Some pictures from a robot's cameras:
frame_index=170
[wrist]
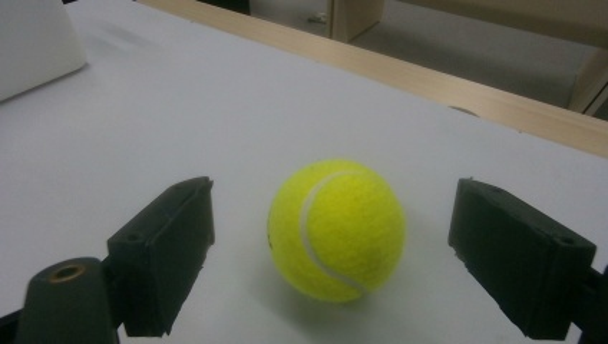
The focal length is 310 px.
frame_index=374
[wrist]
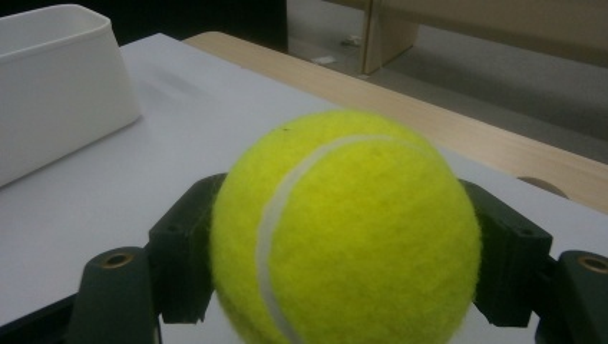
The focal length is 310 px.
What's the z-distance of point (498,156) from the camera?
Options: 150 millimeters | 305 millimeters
305 millimeters

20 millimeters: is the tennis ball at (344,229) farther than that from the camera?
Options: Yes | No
Yes

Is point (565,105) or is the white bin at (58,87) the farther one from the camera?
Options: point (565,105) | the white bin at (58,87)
point (565,105)

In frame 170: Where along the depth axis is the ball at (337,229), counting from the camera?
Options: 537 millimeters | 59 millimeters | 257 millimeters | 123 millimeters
123 millimeters

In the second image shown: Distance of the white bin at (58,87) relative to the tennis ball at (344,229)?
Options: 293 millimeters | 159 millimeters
293 millimeters

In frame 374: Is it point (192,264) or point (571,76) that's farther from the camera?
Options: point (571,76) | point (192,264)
point (571,76)

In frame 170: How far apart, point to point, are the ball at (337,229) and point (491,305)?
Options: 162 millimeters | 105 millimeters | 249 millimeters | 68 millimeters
105 millimeters

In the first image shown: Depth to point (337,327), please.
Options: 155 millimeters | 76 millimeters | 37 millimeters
155 millimeters

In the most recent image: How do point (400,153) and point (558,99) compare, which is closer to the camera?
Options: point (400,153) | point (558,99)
point (400,153)

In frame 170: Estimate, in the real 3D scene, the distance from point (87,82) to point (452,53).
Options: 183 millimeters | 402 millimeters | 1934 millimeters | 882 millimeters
1934 millimeters

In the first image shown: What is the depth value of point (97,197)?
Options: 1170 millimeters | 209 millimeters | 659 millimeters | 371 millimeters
209 millimeters

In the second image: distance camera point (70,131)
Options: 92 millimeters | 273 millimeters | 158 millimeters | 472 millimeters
273 millimeters

